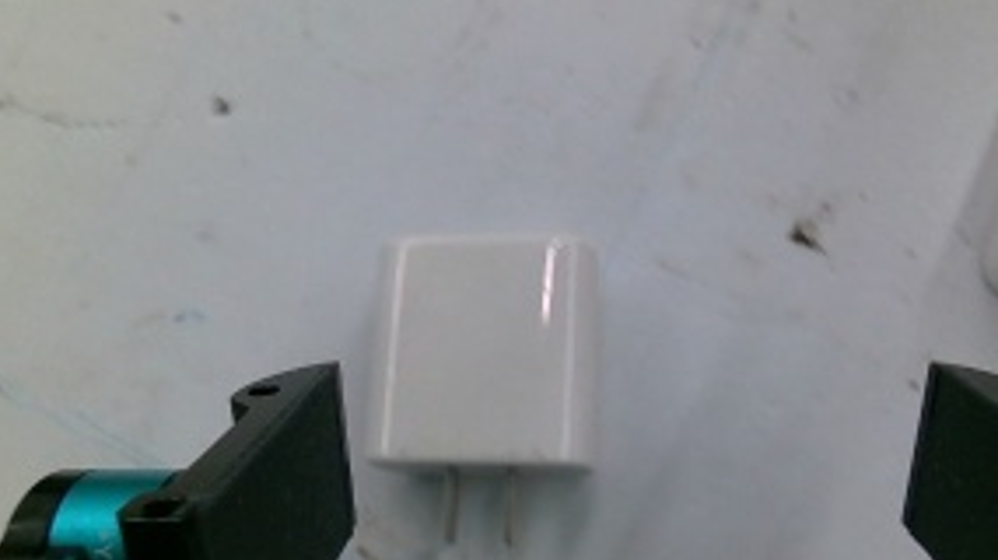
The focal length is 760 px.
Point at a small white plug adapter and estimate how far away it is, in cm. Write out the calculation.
Pixel: (481, 351)
Edges: (483, 239), (483, 467)
Size in pixels = 467 - 239 = 228 px
Real size: about 4.9 cm
Depth = focal length * real size / size in pixels = 760 * 4.9 / 228 = 16.3 cm
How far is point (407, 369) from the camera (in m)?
0.158
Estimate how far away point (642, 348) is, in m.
0.179
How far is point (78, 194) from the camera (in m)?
0.201
